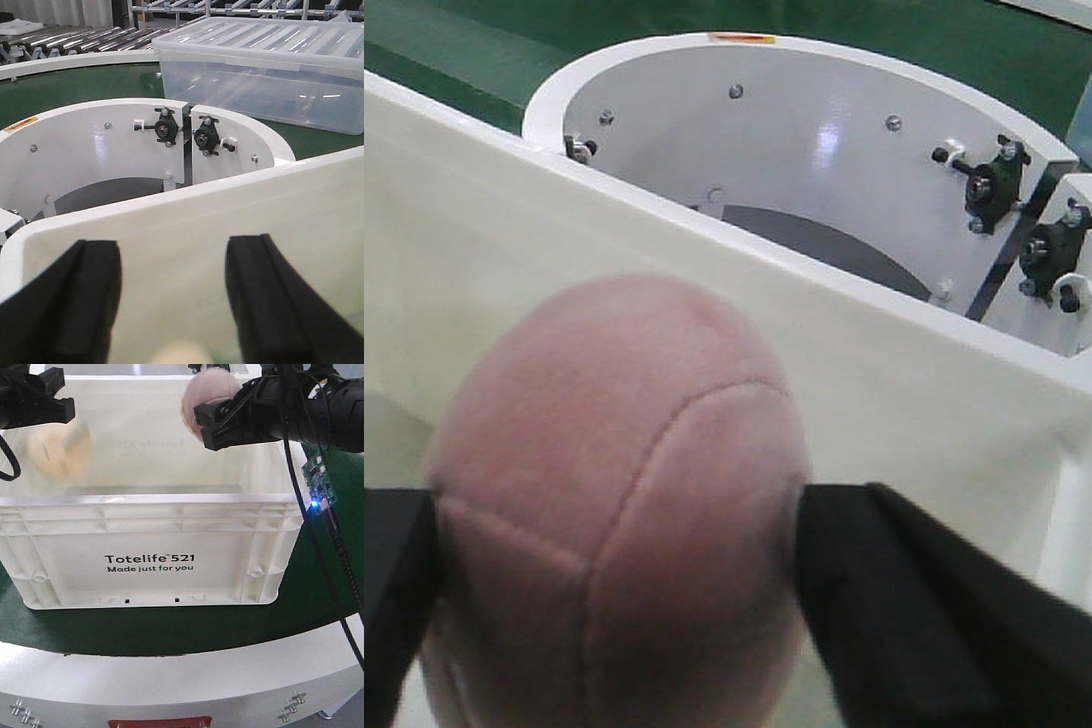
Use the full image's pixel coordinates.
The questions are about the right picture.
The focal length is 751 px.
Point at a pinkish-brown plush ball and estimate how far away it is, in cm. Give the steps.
Position in the image: (621, 457)
Edge pixels: (437, 498), (795, 510)
Apparent size = sqrt((795 - 437)^2 + (510 - 498)^2) = 358 px
Real size: about 5.1 cm
Depth = focal length * real size / apparent size = 751 * 5.1 / 358 = 10.7 cm
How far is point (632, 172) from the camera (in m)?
0.821
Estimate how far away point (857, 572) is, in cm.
8.8
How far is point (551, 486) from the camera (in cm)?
9.9
